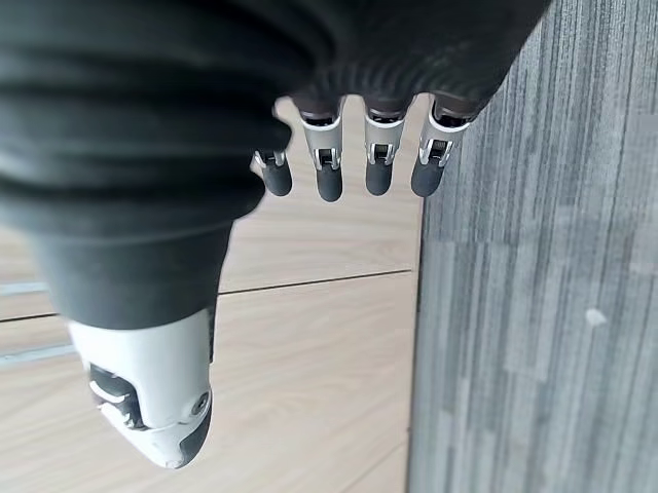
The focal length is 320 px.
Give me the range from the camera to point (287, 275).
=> 0.482 metres.
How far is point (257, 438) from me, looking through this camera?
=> 0.473 metres.
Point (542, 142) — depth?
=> 0.564 metres.
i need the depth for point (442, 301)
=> 0.720 metres.
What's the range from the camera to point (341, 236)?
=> 0.561 metres.
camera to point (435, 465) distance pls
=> 0.759 metres.
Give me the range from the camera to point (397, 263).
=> 0.691 metres.
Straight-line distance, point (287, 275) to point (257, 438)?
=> 0.243 metres.
